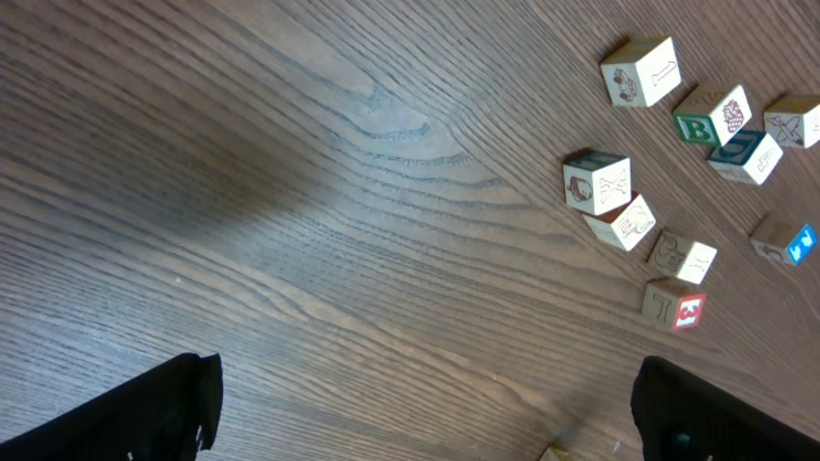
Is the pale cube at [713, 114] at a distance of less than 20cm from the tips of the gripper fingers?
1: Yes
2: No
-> 2
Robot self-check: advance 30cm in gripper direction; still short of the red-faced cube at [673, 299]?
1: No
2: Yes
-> 1
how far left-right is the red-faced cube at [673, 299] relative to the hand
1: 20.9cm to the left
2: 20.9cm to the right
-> 2
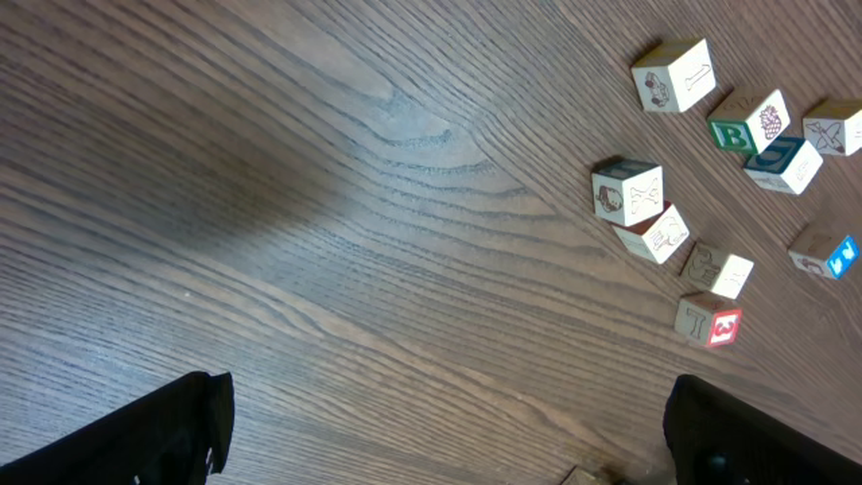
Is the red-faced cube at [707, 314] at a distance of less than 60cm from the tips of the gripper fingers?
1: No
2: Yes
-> 2
